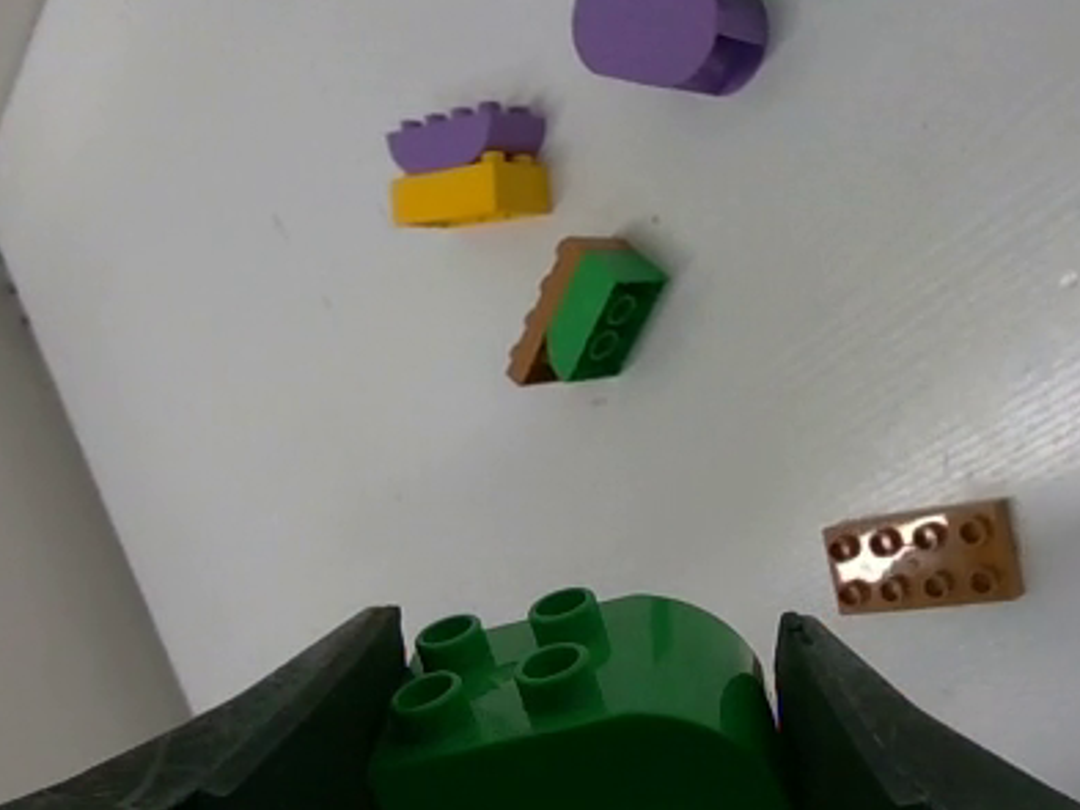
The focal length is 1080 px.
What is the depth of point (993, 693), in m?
0.356
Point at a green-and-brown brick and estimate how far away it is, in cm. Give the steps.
Position in the image: (600, 311)
Edge pixels: (560, 381), (622, 243)
Span in the image = √((622 - 560)² + (381 - 243)²) = 151 px
Real span ≈ 5.7 cm
Distance from the camera = focal length · real span / span in the image = 1080 · 5.7 / 151 = 40.8 cm
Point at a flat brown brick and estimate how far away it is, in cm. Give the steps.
Position in the image: (924, 556)
Edge pixels: (831, 574), (1019, 547)
Span in the image = √((1019 - 831)² + (574 - 547)²) = 190 px
Real span ≈ 6.6 cm
Distance from the camera = focal length · real span / span in the image = 1080 · 6.6 / 190 = 37.5 cm
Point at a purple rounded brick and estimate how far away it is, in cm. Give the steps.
Position in the image: (669, 20)
Edge pixels: (573, 5), (769, 31)
Span in the image = √((769 - 573)² + (31 - 5)²) = 198 px
Real span ≈ 7.0 cm
Distance from the camera = focal length · real span / span in the image = 1080 · 7.0 / 198 = 38.2 cm
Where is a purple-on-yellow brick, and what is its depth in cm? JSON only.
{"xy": [465, 163], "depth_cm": 42.6}
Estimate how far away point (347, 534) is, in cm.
56.8
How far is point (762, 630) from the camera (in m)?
0.410
